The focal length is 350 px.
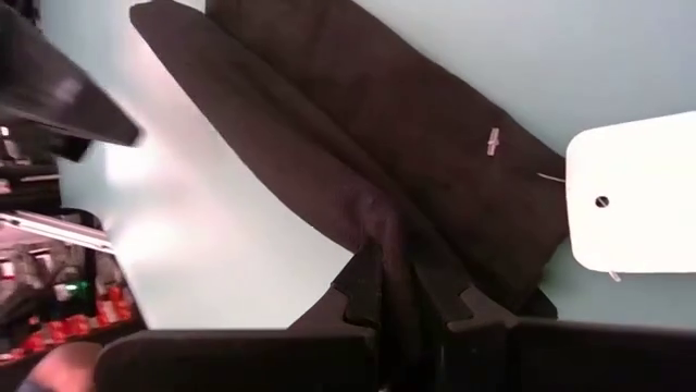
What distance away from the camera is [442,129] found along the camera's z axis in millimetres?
146

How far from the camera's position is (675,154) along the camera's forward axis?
0.100 metres

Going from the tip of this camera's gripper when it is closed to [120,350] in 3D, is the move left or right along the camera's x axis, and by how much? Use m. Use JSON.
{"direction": "left", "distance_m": 0.033}

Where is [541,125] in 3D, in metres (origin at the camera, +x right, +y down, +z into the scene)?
(0.067, -0.025, 0.125)

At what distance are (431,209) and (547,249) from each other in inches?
1.76

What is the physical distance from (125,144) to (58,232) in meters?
0.326

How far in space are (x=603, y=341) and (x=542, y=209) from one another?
10.2 cm

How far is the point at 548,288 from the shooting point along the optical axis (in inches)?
5.24

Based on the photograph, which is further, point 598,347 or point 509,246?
point 509,246

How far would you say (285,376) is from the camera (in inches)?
1.34

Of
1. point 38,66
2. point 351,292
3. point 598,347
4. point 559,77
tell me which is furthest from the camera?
point 38,66

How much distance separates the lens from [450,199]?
0.469ft

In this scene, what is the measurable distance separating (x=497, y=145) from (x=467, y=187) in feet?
0.065

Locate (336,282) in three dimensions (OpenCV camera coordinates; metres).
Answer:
(-0.004, 0.018, 0.075)

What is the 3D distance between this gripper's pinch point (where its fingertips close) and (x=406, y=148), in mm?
61

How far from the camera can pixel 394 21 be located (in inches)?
6.31

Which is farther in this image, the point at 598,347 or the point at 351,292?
the point at 351,292

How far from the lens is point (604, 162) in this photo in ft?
0.365

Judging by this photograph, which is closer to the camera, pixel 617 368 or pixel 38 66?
pixel 617 368

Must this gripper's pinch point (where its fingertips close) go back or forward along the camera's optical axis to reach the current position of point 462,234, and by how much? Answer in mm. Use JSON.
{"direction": "forward", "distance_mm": 30}

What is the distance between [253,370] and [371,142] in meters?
0.137

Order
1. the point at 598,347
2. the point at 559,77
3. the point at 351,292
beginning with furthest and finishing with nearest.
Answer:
the point at 559,77, the point at 351,292, the point at 598,347

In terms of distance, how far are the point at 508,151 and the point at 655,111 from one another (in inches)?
1.71

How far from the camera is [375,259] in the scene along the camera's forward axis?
88 millimetres

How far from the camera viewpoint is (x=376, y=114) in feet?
0.534

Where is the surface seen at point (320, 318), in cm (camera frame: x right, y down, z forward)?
(-0.6, 2.1, 6.0)

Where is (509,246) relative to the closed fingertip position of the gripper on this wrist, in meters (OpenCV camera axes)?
(0.048, 0.000, 0.022)
